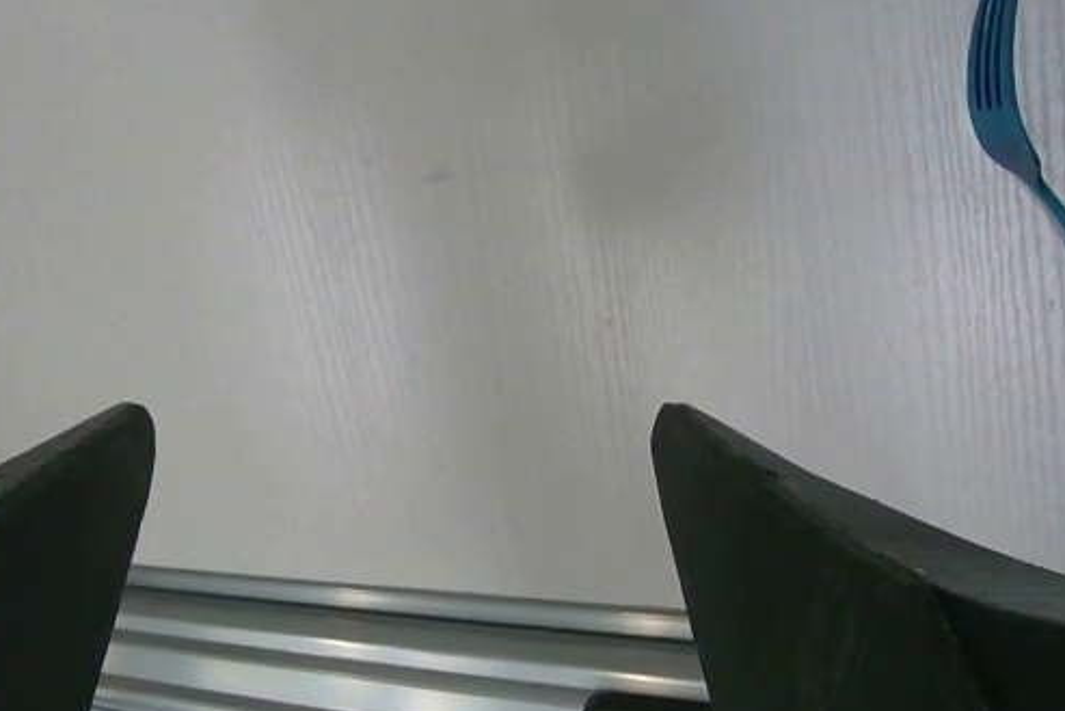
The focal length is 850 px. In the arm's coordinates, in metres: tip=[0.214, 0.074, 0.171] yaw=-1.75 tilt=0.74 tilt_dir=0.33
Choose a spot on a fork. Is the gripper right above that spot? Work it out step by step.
Fork: pixel (994, 109)
Going straight down, the gripper lands at: (593, 255)
Offset right in the picture ≈ 0.110 m
Offset up in the picture ≈ 0.053 m
Picture right, in the arm's axes = (cos(yaw), sin(yaw)) = (cos(-1.75), sin(-1.75)) = (-0.178, -0.984)
Picture up, in the arm's axes = (-sin(yaw), cos(yaw)) = (0.984, -0.178)
Move = offset right × picture right + offset up × picture up = 0.110 × (-0.178, -0.984) + 0.053 × (0.984, -0.178) = (0.033, -0.118) m
Goal = tip + move = (0.214, 0.074) + (0.033, -0.118) = (0.247, -0.044) m
Distance to move = √(0.033² + (-0.118)²) = 0.123 m
Lined up (within 0.02 m)? 0.123 ≥ 0.02, so no
